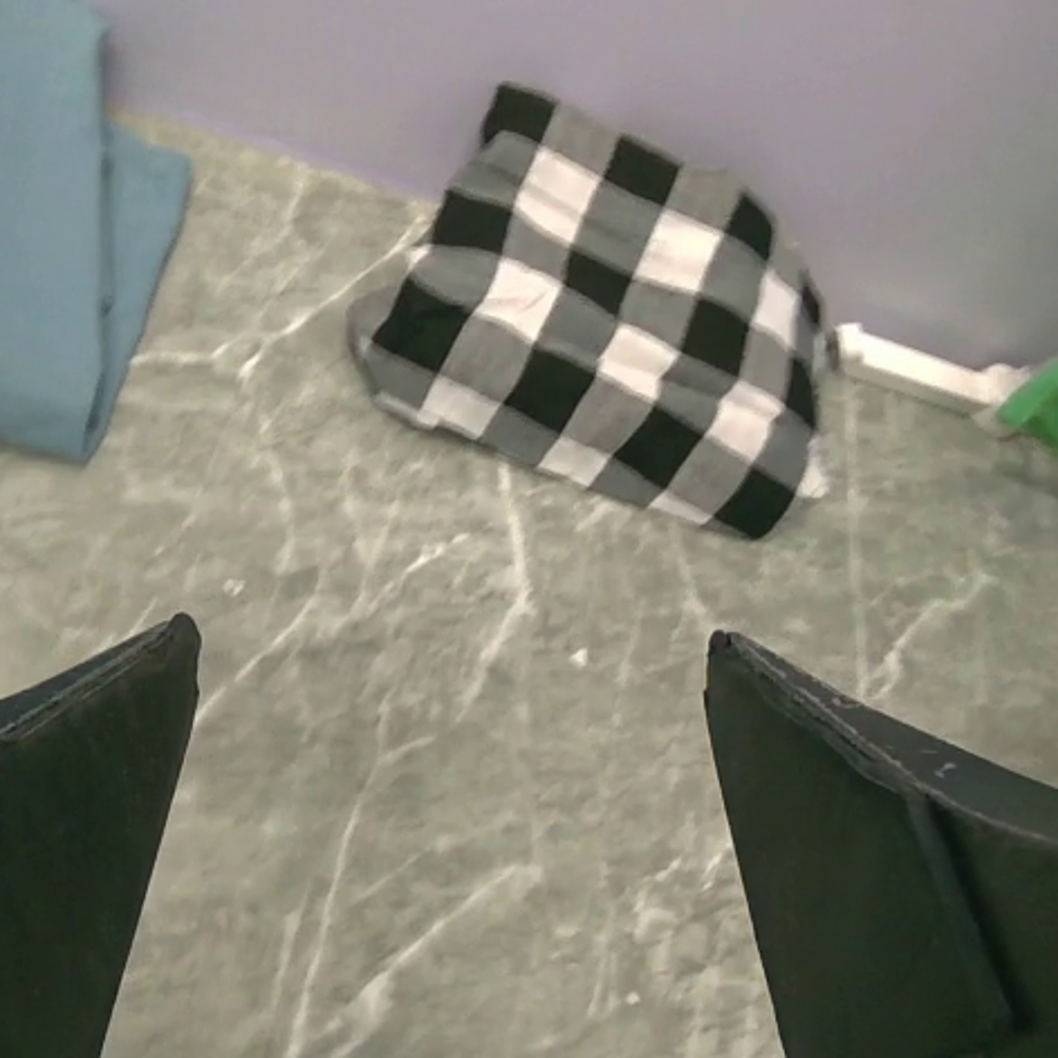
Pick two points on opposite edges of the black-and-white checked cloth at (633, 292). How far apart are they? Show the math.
Actual span ≈ 19.0 cm
Edge pixels: (557, 474), (687, 167)
Apparent span = √((687 − 557)² + (474 − 167)²) = 333 px
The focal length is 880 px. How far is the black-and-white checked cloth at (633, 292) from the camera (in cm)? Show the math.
Depth = focal length × actual span ÷ apparent span = 880 × 19.0 ÷ 333 = 50.2 cm
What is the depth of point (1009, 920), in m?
0.063
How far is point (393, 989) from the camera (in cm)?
34.9
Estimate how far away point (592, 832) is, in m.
0.416
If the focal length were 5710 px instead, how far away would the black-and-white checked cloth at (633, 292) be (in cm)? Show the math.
Depth = focal length × actual span ÷ apparent span = 5710 × 19.0 ÷ 333 = 325.8 cm
